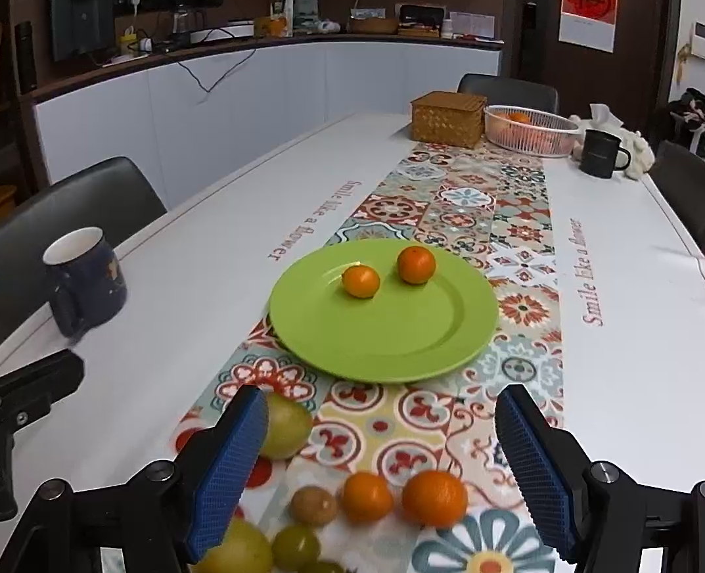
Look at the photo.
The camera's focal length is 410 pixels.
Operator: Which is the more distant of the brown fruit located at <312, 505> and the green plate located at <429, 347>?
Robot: green plate
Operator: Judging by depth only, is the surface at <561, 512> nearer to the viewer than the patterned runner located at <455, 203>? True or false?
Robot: True
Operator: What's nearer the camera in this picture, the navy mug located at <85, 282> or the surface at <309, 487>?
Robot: surface at <309, 487>
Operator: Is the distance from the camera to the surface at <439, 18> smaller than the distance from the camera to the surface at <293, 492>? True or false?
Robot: False
